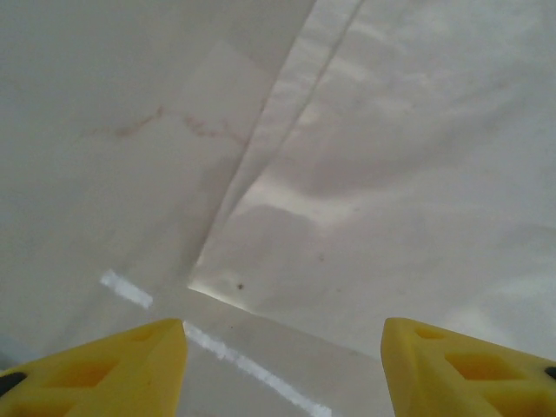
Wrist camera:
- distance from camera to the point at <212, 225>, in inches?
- 7.0 in.
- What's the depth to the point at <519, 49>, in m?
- 0.192 m.
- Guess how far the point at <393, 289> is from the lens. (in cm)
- 19.3 cm.
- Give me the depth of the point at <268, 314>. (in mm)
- 185 mm.
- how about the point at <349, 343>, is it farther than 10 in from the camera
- No.
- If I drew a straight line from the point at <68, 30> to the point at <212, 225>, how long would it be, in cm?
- 11.5 cm.
